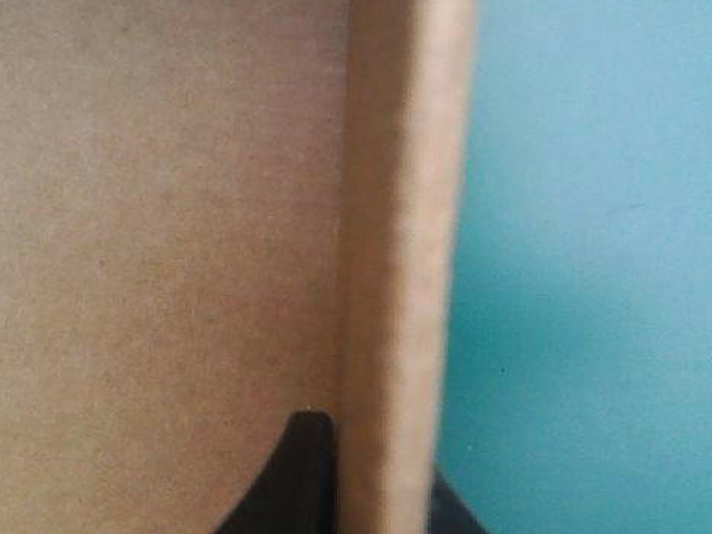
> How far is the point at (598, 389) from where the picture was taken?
around 157 millimetres
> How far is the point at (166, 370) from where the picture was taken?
around 154 millimetres
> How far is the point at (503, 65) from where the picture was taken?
around 147 millimetres
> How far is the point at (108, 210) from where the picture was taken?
around 149 millimetres
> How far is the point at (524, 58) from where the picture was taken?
around 146 millimetres
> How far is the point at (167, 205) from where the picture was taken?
around 148 millimetres
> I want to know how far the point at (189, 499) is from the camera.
around 158 millimetres
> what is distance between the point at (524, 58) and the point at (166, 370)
around 95 millimetres
